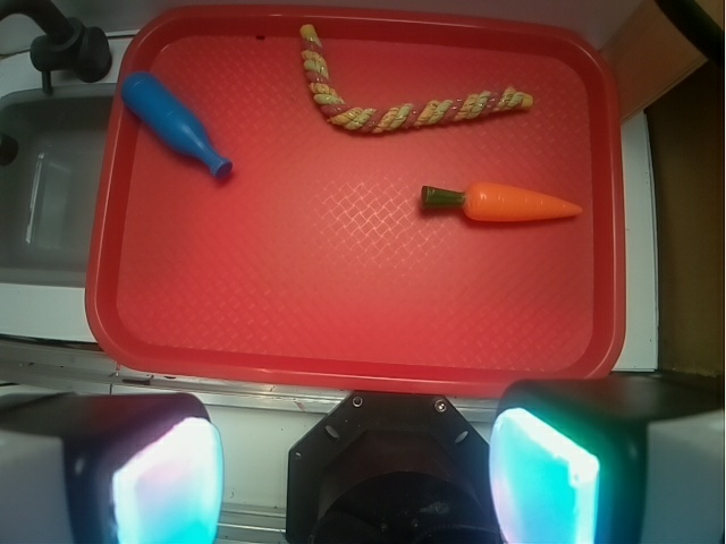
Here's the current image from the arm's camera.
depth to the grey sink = 0.32m
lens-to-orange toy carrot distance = 0.28m
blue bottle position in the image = x=170, y=122
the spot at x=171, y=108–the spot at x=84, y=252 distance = 0.15m
